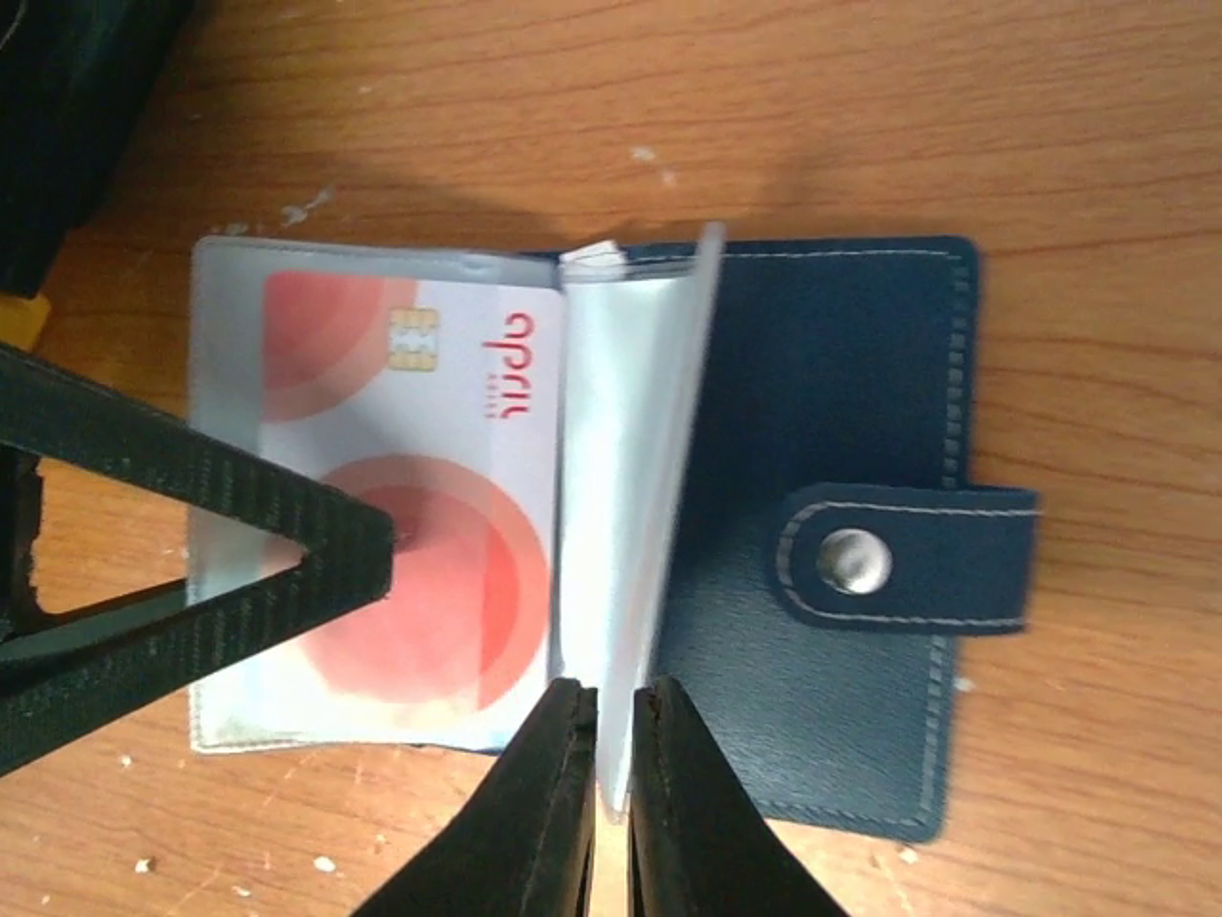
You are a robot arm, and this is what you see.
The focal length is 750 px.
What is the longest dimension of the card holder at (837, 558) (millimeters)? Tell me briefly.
The object referred to as the card holder at (837, 558) is roughly 106 mm long.
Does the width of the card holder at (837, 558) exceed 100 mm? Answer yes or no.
no
